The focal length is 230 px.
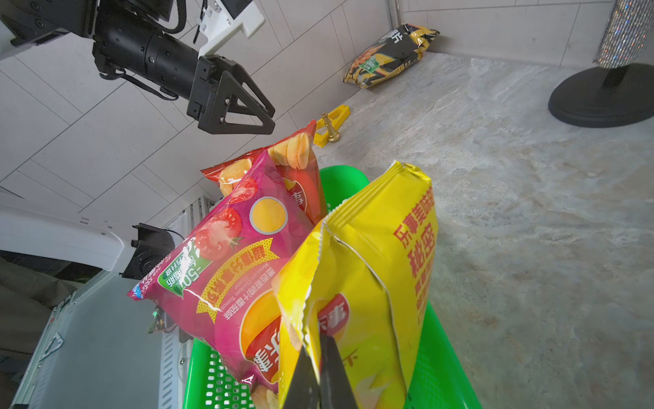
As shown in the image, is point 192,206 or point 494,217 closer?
point 494,217

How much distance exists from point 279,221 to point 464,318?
0.762 feet

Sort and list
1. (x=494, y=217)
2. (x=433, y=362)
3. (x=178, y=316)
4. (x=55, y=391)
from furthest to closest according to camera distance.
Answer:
(x=55, y=391) → (x=494, y=217) → (x=178, y=316) → (x=433, y=362)

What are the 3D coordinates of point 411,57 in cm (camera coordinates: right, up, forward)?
(23.7, 37.4, 57.4)

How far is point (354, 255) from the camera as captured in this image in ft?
0.323

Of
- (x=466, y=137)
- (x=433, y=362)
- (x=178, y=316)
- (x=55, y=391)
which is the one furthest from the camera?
(x=55, y=391)

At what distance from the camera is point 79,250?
31.9 cm

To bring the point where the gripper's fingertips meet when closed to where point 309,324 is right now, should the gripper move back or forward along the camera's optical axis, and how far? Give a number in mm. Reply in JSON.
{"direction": "back", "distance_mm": 18}

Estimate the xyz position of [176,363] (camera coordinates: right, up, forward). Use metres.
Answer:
(-0.248, -0.241, 0.403)

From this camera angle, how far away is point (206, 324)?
229mm

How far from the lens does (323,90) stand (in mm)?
696

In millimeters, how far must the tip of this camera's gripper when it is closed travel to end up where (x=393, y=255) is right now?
49

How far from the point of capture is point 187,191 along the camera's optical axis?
0.697 metres

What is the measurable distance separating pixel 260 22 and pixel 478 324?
0.411 metres

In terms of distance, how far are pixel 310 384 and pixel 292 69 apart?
715 mm

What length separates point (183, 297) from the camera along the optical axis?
23.3cm

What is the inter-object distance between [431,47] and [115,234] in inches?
31.27

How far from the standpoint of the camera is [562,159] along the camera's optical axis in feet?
1.011

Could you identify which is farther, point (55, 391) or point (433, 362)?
point (55, 391)

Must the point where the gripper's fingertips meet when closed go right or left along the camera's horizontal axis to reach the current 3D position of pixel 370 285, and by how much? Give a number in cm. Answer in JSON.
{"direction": "right", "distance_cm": 2.2}

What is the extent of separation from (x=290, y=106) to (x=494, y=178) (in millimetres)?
551

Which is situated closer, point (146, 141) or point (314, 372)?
point (314, 372)

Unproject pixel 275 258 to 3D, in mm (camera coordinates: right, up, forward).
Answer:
(-42, -40, 232)

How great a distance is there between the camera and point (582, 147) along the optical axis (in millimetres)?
305

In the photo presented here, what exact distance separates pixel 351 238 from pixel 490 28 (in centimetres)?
60.6

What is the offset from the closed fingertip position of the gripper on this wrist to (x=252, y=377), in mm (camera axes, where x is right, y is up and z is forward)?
(-70, -110, 151)

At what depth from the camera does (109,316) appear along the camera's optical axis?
22.95 inches
